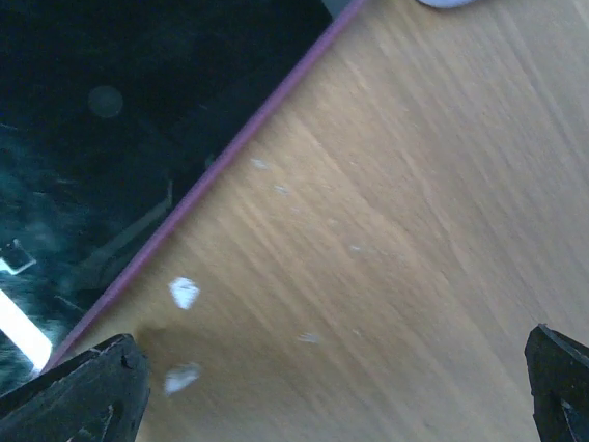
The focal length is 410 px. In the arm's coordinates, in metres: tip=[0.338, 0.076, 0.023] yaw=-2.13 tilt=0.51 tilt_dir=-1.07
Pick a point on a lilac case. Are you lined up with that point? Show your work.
Lilac case: pixel (250, 129)
Going straight down, the gripper lands at: (321, 337)
Gap right in the picture: about -0.020 m
Gap up in the picture: about 0.054 m
Picture right, in the arm's axes = (cos(yaw), sin(yaw)) = (cos(-2.13), sin(-2.13)) = (-0.531, -0.848)
Picture up, in the arm's axes = (-sin(yaw), cos(yaw)) = (0.848, -0.531)
Move = gap right * picture right + gap up * picture up = -0.020 * (-0.531, -0.848) + 0.054 * (0.848, -0.531) = (0.056, -0.012) m
Goal = tip + move = (0.338, 0.076) + (0.056, -0.012) = (0.394, 0.064) m
Length of the move = sqrt(0.056^2 + (-0.012)^2) = 0.057 m
Lined up (within 0.02 m)? 0.057 >= 0.02, so no
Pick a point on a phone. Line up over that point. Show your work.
Phone: pixel (141, 72)
Going straight down, the gripper lands at: (321, 337)
Gap right in the picture: about -0.043 m
Gap up in the picture: about 0.065 m
Picture right, in the arm's axes = (cos(yaw), sin(yaw)) = (cos(-2.13), sin(-2.13)) = (-0.531, -0.848)
Picture up, in the arm's axes = (-sin(yaw), cos(yaw)) = (0.848, -0.531)
Move = gap right * picture right + gap up * picture up = -0.043 * (-0.531, -0.848) + 0.065 * (0.848, -0.531) = (0.078, 0.002) m
Goal = tip + move = (0.338, 0.076) + (0.078, 0.002) = (0.416, 0.078) m
Length of the move = sqrt(0.078^2 + 0.002^2) = 0.078 m
Lined up already (within 0.02 m)? 0.078 >= 0.02, so no
